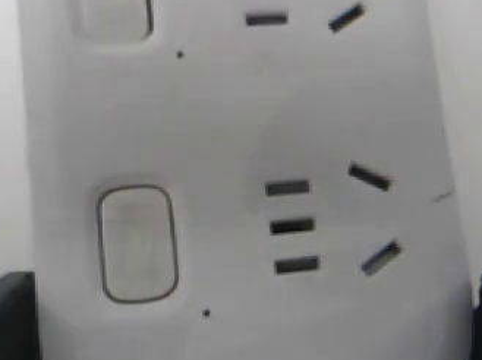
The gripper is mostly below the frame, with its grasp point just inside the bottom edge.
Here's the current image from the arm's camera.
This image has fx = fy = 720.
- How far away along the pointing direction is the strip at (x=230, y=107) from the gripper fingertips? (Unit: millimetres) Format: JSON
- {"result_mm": 13}
